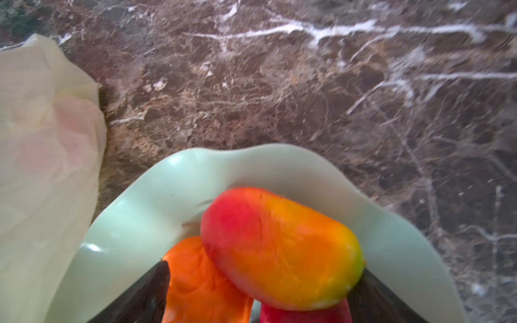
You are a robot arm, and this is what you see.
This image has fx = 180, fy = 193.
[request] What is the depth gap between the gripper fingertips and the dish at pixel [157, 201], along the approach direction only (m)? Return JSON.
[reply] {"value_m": 0.039}
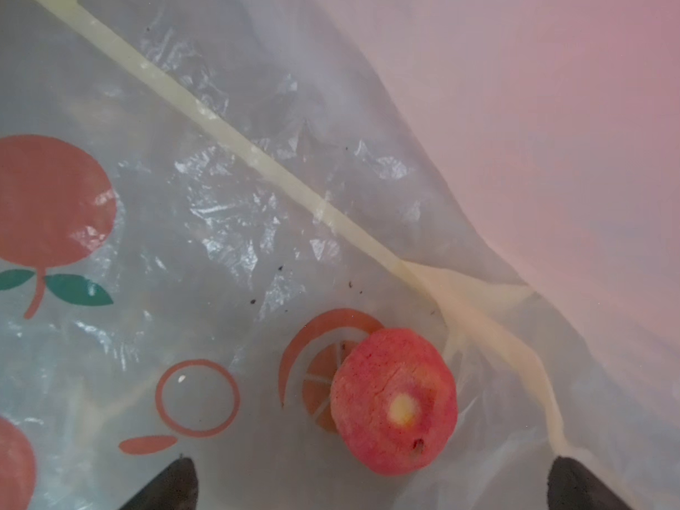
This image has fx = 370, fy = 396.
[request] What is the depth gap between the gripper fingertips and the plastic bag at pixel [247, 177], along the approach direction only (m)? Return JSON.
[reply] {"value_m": 0.132}
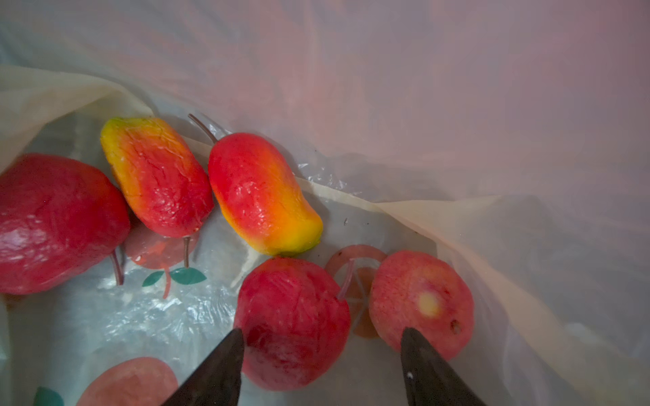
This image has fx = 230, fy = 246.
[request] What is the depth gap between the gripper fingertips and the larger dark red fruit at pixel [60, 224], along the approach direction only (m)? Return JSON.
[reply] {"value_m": 0.025}
